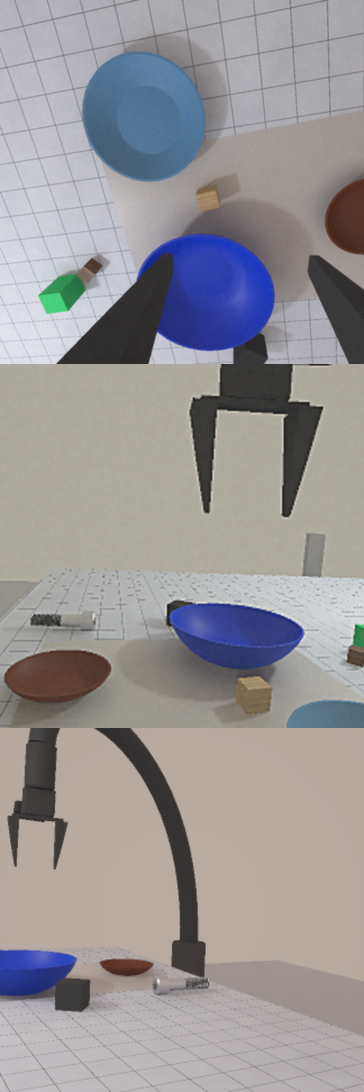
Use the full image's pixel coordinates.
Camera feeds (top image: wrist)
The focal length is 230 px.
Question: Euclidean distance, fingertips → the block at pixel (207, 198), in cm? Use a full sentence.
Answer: Measured at the fingertips, my distance to the block at pixel (207, 198) is 17.3 centimetres.

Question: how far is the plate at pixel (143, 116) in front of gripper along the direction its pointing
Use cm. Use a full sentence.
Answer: Ignoring sideways offset, the plate at pixel (143, 116) is ahead of the fingertips along the gripper's pointing direction by 19.3 centimetres.

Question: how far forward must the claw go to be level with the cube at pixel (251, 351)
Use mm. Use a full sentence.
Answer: For the fingertips to be even with the cube at pixel (251, 351), the arm must advance 154 millimetres.

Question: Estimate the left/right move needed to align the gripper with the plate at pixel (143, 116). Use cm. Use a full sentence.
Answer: The horizontal offset in the image from the tool tip to the plate at pixel (143, 116) is 10.8 centimetres to the left.

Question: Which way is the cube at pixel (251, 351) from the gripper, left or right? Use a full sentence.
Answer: In this image, the cube at pixel (251, 351) sits on the gripper's right.

